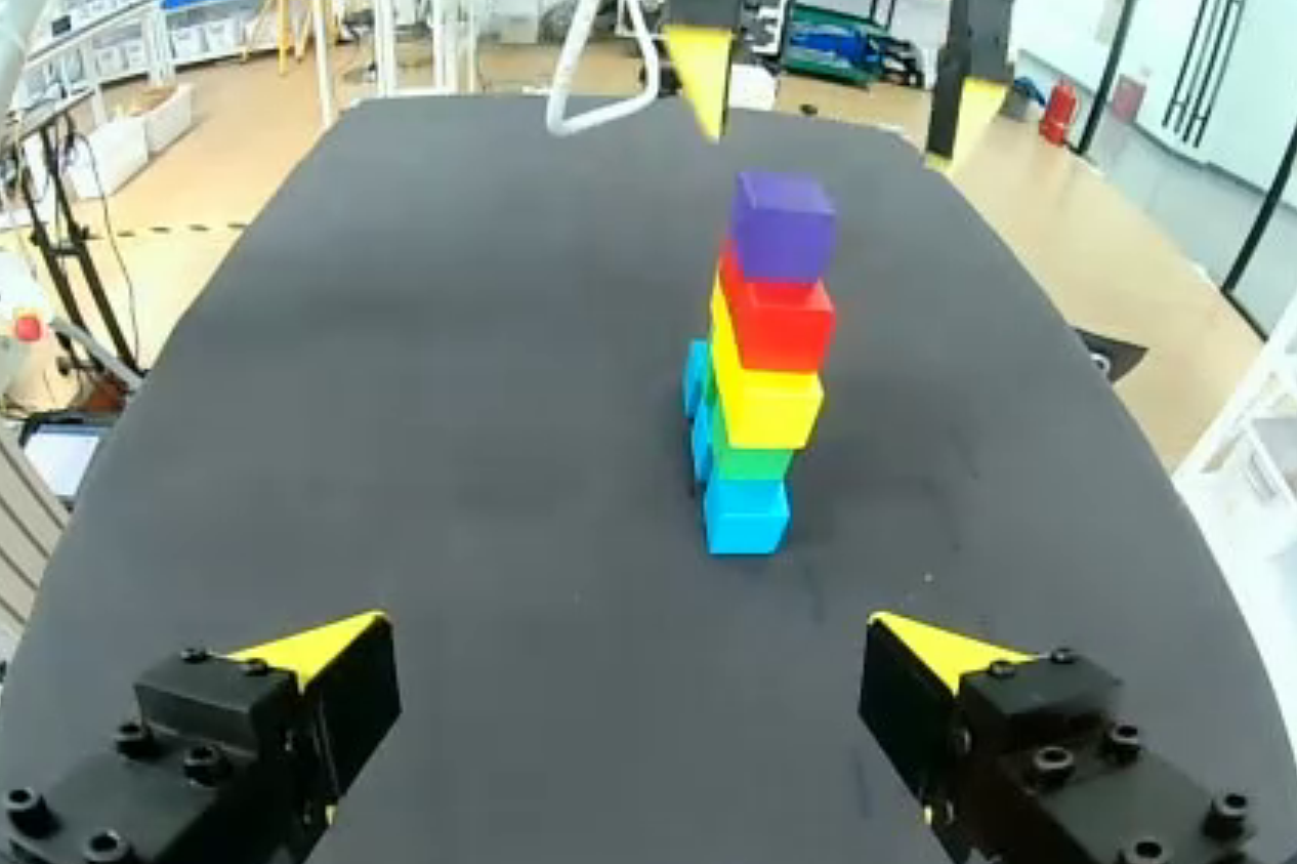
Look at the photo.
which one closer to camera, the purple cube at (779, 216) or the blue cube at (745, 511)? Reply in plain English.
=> Between the purple cube at (779, 216) and the blue cube at (745, 511), the one more in the foreground is the purple cube.
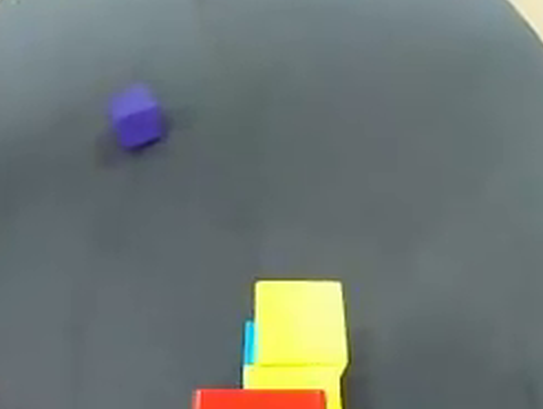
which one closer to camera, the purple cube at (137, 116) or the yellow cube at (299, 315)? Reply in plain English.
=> Between the purple cube at (137, 116) and the yellow cube at (299, 315), the one more in the foreground is the yellow cube.
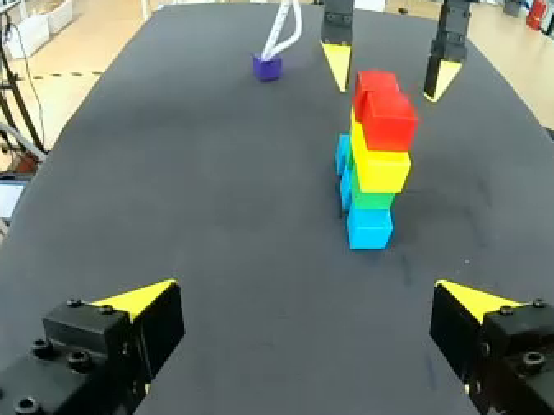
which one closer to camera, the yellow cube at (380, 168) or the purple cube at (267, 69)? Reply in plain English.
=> Between the yellow cube at (380, 168) and the purple cube at (267, 69), the one more in the foreground is the yellow cube.
